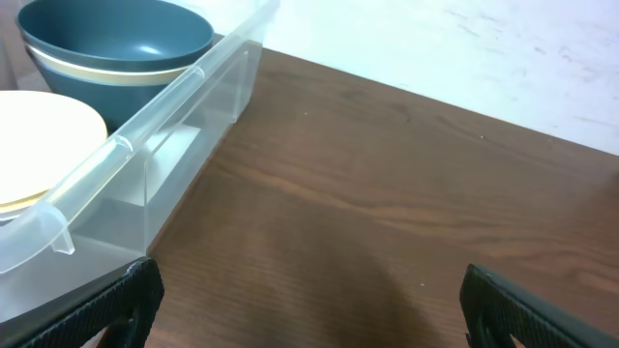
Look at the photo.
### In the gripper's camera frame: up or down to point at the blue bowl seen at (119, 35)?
up

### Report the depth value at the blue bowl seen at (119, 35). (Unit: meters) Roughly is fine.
0.36 meters

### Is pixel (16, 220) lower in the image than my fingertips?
no

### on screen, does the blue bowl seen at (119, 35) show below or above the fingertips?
above

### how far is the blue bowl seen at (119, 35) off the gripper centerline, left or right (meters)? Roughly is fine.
0.22 meters to the left

